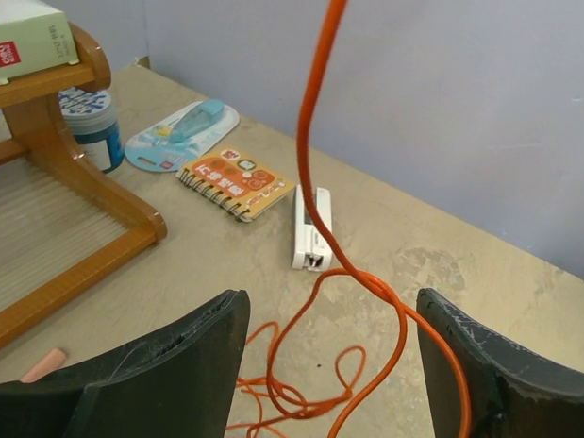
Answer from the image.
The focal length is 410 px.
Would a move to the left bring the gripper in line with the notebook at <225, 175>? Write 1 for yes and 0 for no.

1

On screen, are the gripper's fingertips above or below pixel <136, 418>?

Above.

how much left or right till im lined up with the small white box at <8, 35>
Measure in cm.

Left 19.0 cm.

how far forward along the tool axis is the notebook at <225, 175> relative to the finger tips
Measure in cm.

26.7 cm.

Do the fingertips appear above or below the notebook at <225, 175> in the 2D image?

Below.

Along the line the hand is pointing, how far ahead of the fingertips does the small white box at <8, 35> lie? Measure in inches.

6.2 in.

